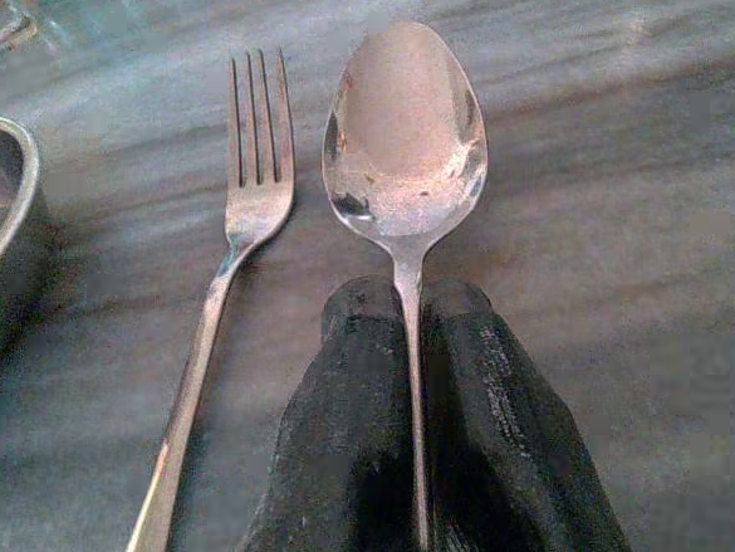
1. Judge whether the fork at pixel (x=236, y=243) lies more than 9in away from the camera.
no
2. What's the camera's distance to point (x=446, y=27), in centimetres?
It's about 17.6cm away.
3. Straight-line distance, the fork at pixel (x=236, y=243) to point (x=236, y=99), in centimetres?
About 7.2cm apart.
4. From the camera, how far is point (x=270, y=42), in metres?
Close to 0.204m.
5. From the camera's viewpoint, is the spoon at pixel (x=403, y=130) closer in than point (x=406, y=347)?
no
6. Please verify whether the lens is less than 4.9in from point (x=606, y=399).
yes
